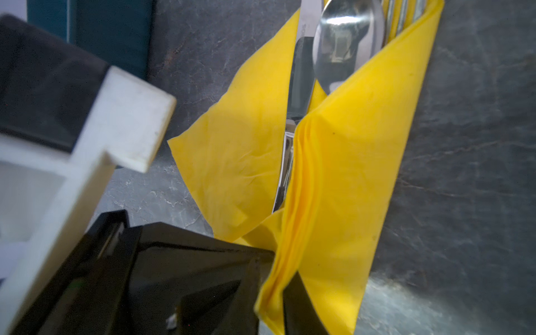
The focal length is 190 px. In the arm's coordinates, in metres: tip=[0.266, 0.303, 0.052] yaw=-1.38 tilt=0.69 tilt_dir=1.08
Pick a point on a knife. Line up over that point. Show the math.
Knife: pixel (301, 73)
Spot straight below the gripper: (299, 238)
Gap right in the image ≈ 0.003 m
Gap up in the image ≈ 0.100 m
Image right, in the arm's axes = (cos(yaw), sin(yaw)) = (cos(-1.38), sin(-1.38)) = (0.190, -0.982)
Image up, in the arm's axes = (-sin(yaw), cos(yaw)) = (0.982, 0.190)
Move = gap right × image right + gap up × image up = 0.003 × (0.190, -0.982) + 0.100 × (0.982, 0.190) = (0.099, 0.016) m
New position = tip + move = (0.266, 0.303) + (0.099, 0.016) = (0.365, 0.319) m
Length of the move = √(0.099² + 0.016²) = 0.100 m
Lined up to begin with (within 0.02 m)? 0.100 ≥ 0.02, so no
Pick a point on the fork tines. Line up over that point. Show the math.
Fork tines: pixel (402, 14)
Spot straight below the gripper: (299, 238)
Gap right in the image ≈ 0.054 m
Gap up in the image ≈ 0.114 m
Image right, in the arm's axes = (cos(yaw), sin(yaw)) = (cos(-1.38), sin(-1.38)) = (0.190, -0.982)
Image up, in the arm's axes = (-sin(yaw), cos(yaw)) = (0.982, 0.190)
Move = gap right × image right + gap up × image up = 0.054 × (0.190, -0.982) + 0.114 × (0.982, 0.190) = (0.122, -0.031) m
New position = tip + move = (0.266, 0.303) + (0.122, -0.031) = (0.388, 0.272) m
Length of the move = √(0.122² + (-0.031)²) = 0.126 m
Lined up to begin with (within 0.02 m)? 0.126 ≥ 0.02, so no
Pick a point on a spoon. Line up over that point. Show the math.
Spoon: pixel (345, 43)
Spot straight below the gripper: (299, 238)
Gap right in the image ≈ 0.030 m
Gap up in the image ≈ 0.105 m
Image right, in the arm's axes = (cos(yaw), sin(yaw)) = (cos(-1.38), sin(-1.38)) = (0.190, -0.982)
Image up, in the arm's axes = (-sin(yaw), cos(yaw)) = (0.982, 0.190)
Move = gap right × image right + gap up × image up = 0.030 × (0.190, -0.982) + 0.105 × (0.982, 0.190) = (0.109, -0.010) m
New position = tip + move = (0.266, 0.303) + (0.109, -0.010) = (0.375, 0.293) m
Length of the move = √(0.109² + (-0.010)²) = 0.109 m
Lined up to begin with (within 0.02 m)? 0.109 ≥ 0.02, so no
